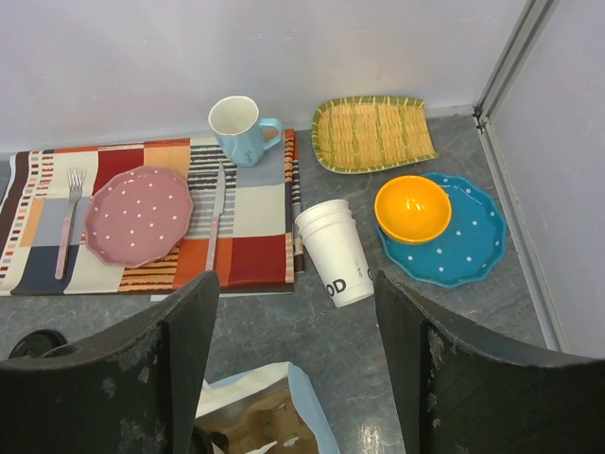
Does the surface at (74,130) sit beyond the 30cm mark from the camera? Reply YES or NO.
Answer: YES.
